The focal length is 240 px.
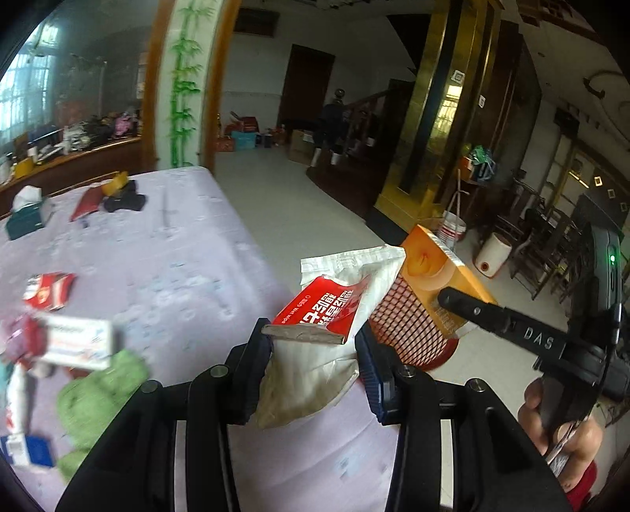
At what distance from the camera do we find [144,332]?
0.219 metres

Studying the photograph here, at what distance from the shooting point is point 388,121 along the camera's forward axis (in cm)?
287.7

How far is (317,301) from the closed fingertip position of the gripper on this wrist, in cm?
2.2

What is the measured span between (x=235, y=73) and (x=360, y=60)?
2.630 m

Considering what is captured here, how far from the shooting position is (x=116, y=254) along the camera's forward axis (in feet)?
0.981

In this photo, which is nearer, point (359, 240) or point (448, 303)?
point (448, 303)

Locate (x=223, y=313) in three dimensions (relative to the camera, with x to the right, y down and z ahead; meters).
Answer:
(-0.105, 0.061, 0.267)

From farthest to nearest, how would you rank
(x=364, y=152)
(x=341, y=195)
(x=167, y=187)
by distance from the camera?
(x=364, y=152)
(x=341, y=195)
(x=167, y=187)

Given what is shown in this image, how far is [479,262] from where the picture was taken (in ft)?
6.840

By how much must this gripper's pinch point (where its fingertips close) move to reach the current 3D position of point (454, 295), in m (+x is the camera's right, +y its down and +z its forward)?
(0.107, -0.010, 0.030)

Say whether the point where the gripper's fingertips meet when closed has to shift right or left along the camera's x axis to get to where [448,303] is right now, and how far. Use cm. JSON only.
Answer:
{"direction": "right", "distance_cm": 10.3}

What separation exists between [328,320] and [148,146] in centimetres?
94.4

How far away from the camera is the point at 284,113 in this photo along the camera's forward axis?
4007 mm

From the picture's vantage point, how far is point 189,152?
891mm

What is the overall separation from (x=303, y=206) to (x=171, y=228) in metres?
1.982

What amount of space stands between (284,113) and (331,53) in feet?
5.463

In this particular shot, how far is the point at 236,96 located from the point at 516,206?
182.76 inches

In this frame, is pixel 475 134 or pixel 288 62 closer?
pixel 475 134

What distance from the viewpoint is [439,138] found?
1.407 m

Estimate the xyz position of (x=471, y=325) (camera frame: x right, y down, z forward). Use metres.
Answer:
(0.123, 0.049, 0.155)

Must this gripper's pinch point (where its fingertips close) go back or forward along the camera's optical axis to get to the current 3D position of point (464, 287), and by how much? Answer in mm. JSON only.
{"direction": "forward", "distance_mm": 32}

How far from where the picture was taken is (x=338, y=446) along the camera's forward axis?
166mm

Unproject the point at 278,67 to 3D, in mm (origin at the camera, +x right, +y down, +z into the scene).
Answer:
(-629, -3544, 3342)

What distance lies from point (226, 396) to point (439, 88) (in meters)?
1.983

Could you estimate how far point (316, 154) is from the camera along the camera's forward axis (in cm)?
311.1

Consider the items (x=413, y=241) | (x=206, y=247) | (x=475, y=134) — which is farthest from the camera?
(x=475, y=134)

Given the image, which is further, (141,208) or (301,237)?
(301,237)
